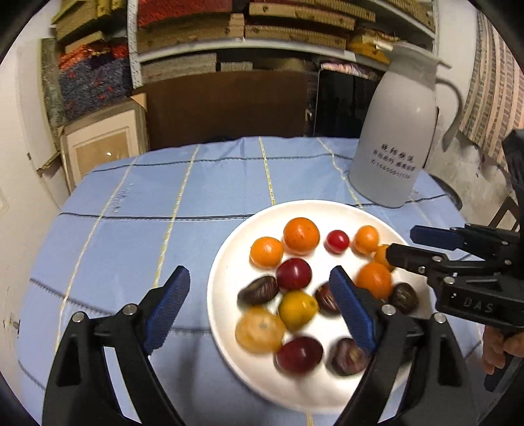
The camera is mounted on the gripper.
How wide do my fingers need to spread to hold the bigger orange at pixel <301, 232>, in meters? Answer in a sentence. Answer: The breadth of the bigger orange at pixel <301, 232> is about 0.043 meters.
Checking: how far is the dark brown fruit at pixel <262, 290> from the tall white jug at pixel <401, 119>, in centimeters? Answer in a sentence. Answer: The direct distance between the dark brown fruit at pixel <262, 290> and the tall white jug at pixel <401, 119> works out to 30.8 centimeters.
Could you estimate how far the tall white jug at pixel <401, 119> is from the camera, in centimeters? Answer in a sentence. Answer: Seen from the camera, the tall white jug at pixel <401, 119> lies at a depth of 22.5 centimeters.
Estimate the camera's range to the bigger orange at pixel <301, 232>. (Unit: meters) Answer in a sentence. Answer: The estimated depth of the bigger orange at pixel <301, 232> from the camera is 0.221 meters.
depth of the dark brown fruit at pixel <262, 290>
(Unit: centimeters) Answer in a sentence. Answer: The distance from the camera to the dark brown fruit at pixel <262, 290> is 17.1 centimeters.
